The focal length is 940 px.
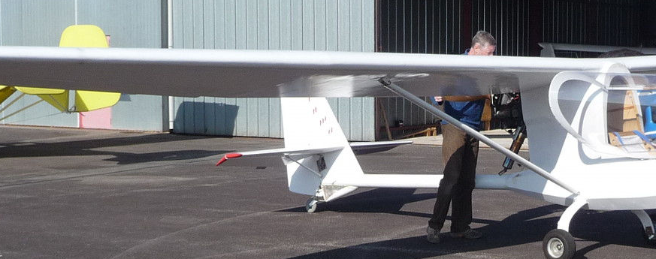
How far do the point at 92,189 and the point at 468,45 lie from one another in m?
10.8

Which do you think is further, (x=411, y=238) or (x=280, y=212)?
(x=280, y=212)

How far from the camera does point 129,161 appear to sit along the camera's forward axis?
1487 centimetres

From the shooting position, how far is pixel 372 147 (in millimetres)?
8945

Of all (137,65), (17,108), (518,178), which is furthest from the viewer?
(17,108)

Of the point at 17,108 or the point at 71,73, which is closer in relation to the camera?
the point at 71,73

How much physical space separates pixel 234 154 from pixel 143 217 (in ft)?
5.78

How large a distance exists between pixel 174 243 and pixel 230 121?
436 inches

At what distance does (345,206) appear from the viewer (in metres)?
9.71

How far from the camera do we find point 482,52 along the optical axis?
7.55 meters

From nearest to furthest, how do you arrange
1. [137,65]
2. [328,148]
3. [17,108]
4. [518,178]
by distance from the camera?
[137,65]
[518,178]
[328,148]
[17,108]

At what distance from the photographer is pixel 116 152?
16389mm

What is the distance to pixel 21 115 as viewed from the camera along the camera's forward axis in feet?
73.8

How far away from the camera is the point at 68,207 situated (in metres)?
10.1

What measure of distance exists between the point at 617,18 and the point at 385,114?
44.9 feet

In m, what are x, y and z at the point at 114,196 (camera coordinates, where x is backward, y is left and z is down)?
(-10.94, 2.36, 0.74)

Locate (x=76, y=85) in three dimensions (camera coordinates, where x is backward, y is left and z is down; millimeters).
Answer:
(-5914, 1509, -269)

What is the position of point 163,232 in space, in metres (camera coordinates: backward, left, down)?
(-8.51, 1.42, 0.89)

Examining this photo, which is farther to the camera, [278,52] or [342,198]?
[342,198]

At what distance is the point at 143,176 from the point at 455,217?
19.7 feet

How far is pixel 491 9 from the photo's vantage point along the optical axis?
21.6 metres

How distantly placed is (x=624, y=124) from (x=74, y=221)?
17.2ft

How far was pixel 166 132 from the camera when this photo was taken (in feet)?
65.8
